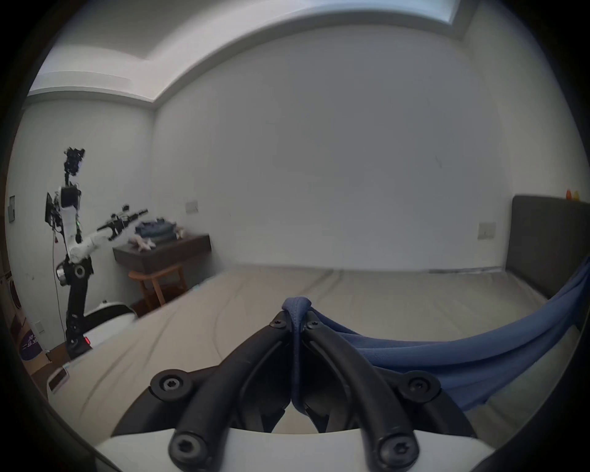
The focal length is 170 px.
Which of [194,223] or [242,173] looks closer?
[242,173]

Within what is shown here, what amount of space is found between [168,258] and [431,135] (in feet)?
5.76

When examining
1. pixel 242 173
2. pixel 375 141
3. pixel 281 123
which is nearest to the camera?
pixel 375 141

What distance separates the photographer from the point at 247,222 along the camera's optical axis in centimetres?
114.0

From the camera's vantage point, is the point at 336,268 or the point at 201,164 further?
the point at 201,164

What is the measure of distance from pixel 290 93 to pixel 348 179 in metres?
0.67

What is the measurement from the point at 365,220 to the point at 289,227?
0.44 meters

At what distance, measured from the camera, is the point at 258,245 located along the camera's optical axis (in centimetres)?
115.1

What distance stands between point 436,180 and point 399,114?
0.42 meters

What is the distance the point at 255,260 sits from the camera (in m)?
1.19

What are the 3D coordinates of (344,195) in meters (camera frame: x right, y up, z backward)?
(0.269, 0.222, -0.910)

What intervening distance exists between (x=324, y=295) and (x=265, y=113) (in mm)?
1126

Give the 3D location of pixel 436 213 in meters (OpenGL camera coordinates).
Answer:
(0.776, 0.128, -0.758)

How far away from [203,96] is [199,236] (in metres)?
1.22

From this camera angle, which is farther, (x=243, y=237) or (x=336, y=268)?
(x=243, y=237)

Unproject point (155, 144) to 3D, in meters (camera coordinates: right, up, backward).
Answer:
(-1.557, 1.025, -1.348)

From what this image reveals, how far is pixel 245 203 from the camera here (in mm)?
1117

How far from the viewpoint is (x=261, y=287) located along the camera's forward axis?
2.834 ft

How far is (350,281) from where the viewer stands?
846 millimetres

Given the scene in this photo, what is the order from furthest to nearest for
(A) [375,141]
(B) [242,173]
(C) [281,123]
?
(B) [242,173]
(C) [281,123]
(A) [375,141]

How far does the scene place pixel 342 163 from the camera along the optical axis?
87.5 cm

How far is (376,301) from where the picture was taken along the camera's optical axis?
0.65 m

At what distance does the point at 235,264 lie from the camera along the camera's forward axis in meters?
1.26
